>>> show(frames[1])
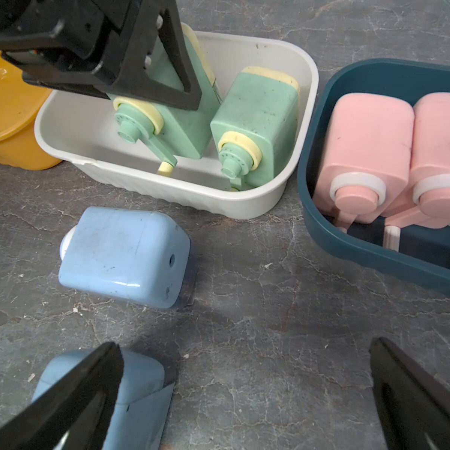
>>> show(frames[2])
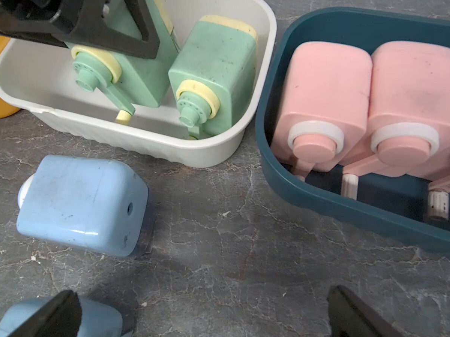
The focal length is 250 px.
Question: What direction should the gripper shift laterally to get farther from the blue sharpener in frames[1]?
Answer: right

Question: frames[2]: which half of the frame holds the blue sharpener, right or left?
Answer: left

